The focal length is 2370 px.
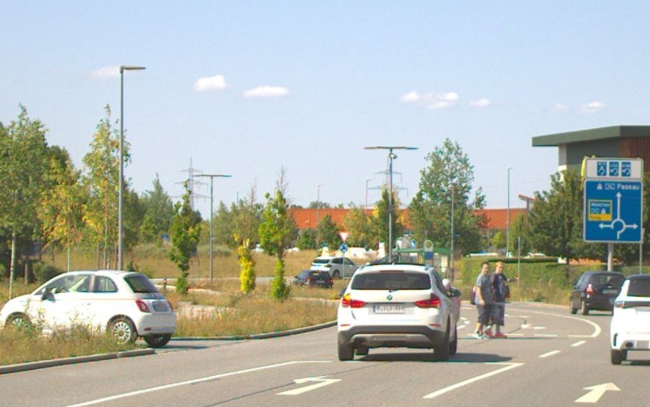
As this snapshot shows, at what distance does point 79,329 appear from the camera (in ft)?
137

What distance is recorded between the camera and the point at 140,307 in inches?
1809

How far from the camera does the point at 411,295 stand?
122ft

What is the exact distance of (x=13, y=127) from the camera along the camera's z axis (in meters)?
62.1

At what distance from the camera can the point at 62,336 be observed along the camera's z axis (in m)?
38.7

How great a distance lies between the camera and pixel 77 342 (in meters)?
38.7

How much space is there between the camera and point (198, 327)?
4651 cm
